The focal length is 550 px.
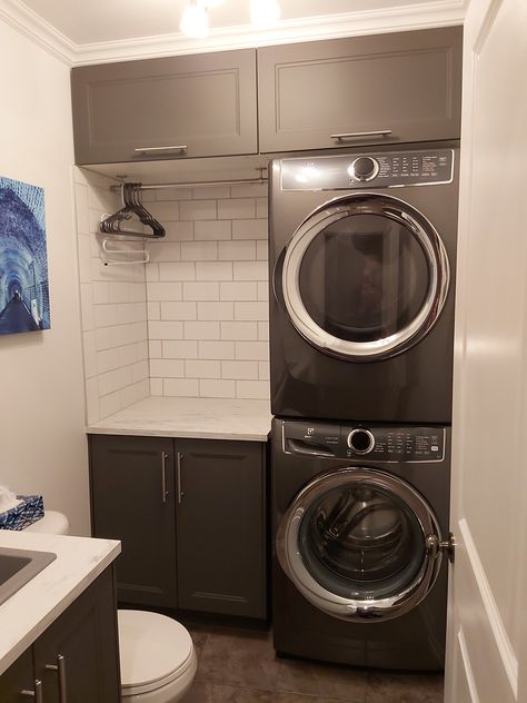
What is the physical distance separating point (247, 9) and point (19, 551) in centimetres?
192

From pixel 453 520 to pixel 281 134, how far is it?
154 cm

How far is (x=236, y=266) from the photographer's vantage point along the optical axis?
2.81 meters

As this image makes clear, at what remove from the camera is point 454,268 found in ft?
6.15

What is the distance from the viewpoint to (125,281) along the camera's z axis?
2.73 m

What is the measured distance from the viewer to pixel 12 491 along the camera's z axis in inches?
77.0

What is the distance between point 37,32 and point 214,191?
1.03 metres

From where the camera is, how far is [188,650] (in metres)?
1.73

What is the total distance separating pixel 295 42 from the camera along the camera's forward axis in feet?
6.81

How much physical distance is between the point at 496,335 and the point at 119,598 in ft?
7.24

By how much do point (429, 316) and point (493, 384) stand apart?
3.41 ft

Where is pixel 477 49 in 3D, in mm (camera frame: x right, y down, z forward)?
(408, -575, 1043)

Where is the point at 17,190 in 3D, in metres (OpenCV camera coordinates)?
(-0.86, -0.56, 1.91)

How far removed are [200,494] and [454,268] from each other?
1362mm

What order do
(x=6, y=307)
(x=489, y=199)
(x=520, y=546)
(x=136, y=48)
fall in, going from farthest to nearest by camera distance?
1. (x=136, y=48)
2. (x=6, y=307)
3. (x=489, y=199)
4. (x=520, y=546)

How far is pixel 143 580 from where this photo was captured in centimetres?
243

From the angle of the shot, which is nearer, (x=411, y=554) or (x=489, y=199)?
(x=489, y=199)

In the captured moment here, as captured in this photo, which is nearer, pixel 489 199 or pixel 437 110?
pixel 489 199

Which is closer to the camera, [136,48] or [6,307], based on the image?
[6,307]

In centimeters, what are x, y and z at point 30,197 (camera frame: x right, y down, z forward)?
(-85, -56, 199)

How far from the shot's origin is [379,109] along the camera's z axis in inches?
79.9

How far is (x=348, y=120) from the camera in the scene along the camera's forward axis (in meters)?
2.06

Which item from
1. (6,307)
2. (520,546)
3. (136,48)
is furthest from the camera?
(136,48)
